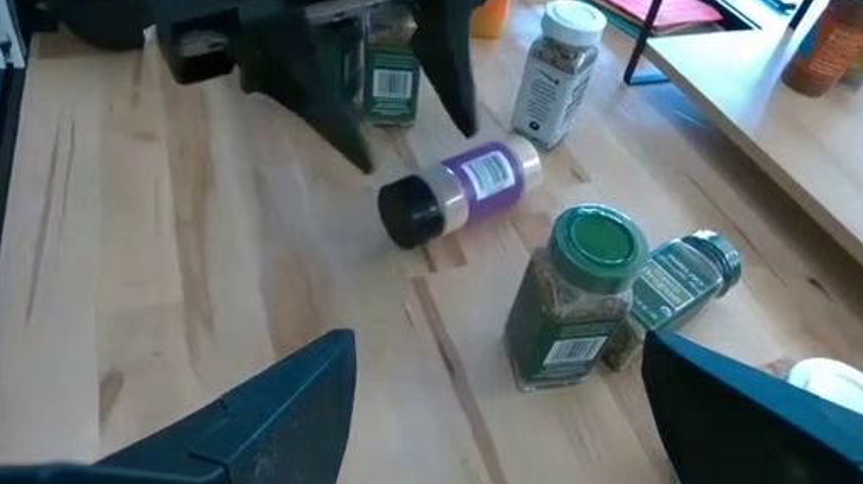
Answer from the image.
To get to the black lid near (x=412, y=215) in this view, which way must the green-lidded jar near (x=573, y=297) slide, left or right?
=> Left.
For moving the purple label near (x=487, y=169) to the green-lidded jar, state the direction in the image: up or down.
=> Down.
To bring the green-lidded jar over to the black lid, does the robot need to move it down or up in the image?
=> Up.
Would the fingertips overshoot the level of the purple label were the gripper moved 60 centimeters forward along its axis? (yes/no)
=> Yes.
